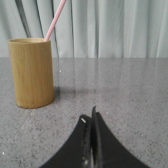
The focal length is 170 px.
Let me know the depth of the pink chopstick seen at (55, 20).
I'd say 32.7cm.
Let me know the depth of the point at (23, 92).
I'd say 34.0cm.
Let me know the depth of the point at (166, 5).
I'd say 65.7cm.
Let me know the depth of the point at (100, 39).
I'd say 73.6cm.
Let me know the depth of the point at (95, 80).
I'd say 50.2cm.
Let me know the depth of the point at (82, 30).
I'd say 72.8cm.
